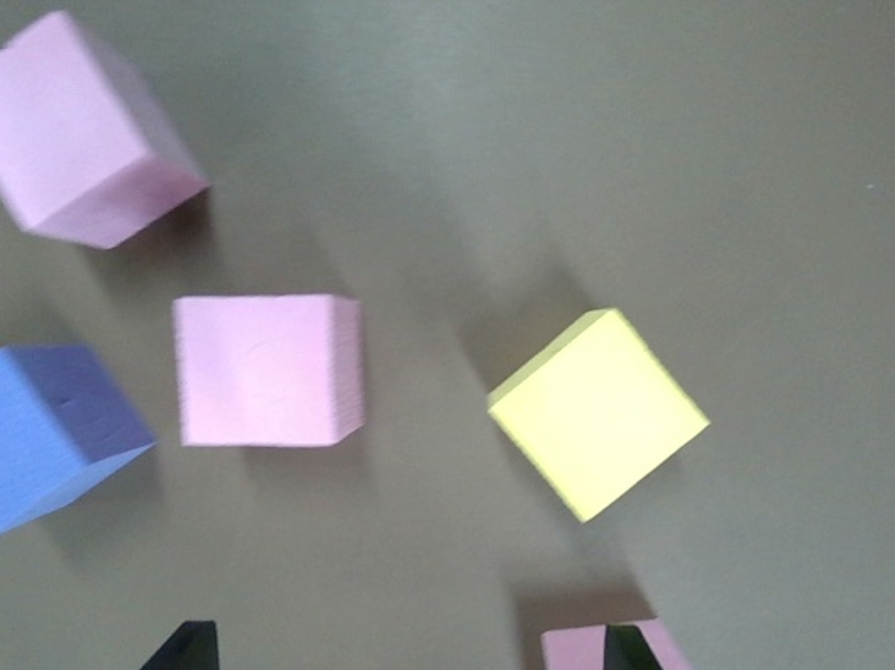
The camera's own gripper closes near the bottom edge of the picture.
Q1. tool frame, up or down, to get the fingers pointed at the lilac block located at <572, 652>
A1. down

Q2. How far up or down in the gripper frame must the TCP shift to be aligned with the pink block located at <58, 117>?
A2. up: 169 mm

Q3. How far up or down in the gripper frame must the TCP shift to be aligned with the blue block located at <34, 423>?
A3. up: 48 mm

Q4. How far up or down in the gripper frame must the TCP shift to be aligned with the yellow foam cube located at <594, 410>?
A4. up: 55 mm

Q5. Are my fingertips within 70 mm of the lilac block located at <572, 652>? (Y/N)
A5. N

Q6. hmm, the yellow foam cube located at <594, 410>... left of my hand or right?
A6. right

